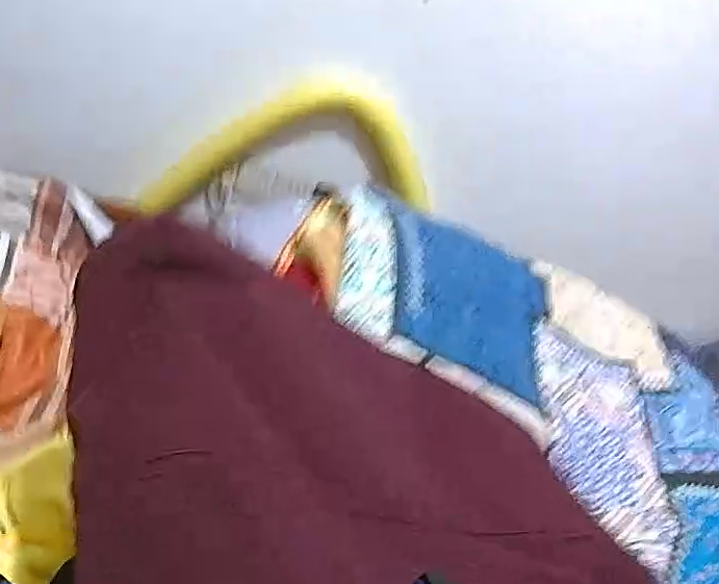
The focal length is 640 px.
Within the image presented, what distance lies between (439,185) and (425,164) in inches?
2.31

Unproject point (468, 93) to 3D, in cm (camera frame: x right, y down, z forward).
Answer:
(23.4, -40.8, 125.8)

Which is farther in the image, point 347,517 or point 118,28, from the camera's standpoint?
point 118,28

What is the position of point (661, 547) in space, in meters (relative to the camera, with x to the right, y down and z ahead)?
(0.298, 0.218, 0.525)

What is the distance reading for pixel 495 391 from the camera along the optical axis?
1.790 ft

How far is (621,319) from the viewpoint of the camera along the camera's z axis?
2.524ft

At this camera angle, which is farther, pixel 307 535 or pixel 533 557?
pixel 533 557

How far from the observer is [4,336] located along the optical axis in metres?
0.516

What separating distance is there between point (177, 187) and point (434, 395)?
1.197 meters

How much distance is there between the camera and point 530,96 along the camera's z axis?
49.82 inches

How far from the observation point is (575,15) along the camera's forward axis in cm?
116.1

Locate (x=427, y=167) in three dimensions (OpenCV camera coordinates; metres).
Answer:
(0.149, -0.267, 1.349)

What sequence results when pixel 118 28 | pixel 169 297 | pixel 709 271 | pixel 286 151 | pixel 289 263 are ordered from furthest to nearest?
pixel 709 271 → pixel 286 151 → pixel 118 28 → pixel 289 263 → pixel 169 297

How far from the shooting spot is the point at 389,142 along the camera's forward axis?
1.291m

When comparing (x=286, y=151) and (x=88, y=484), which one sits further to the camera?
(x=286, y=151)

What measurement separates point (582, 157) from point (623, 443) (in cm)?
87.0

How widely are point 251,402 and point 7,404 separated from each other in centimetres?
39.0

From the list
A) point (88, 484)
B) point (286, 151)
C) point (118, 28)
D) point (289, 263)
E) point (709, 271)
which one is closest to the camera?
point (88, 484)

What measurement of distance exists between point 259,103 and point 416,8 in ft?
1.210

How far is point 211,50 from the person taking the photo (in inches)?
46.34

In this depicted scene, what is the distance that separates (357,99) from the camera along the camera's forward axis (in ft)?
4.069

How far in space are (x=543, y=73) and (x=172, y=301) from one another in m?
1.229

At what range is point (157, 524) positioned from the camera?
13.0 cm
